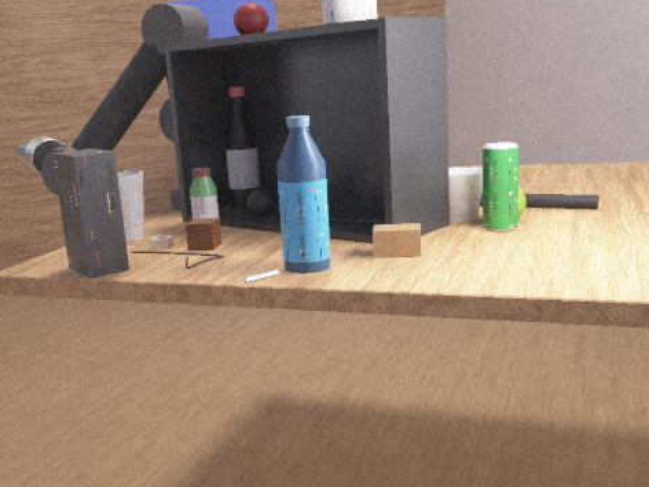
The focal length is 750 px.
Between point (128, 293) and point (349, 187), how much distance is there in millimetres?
500

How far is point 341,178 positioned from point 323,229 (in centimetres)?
38.4

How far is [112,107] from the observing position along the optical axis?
4.959ft

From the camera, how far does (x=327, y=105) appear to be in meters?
1.375

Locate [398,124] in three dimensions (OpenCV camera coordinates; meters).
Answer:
(0.107, -0.175, 1.122)

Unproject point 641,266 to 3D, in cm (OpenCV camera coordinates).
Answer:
(39.4, 2.8, 96.6)

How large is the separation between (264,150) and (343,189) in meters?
0.203

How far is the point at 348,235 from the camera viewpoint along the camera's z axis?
3.926ft

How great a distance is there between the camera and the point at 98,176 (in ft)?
3.432

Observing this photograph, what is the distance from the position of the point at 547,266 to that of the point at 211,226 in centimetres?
50.7

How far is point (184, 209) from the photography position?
1.437 metres

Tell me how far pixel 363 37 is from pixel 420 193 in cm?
30.4

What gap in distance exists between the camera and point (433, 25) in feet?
3.839

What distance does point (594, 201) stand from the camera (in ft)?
4.284

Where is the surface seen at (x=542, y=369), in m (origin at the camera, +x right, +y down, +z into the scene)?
(0.701, 0.406, 2.472)

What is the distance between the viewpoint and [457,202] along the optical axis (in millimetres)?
1277

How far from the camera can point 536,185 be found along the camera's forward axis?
1.605 metres
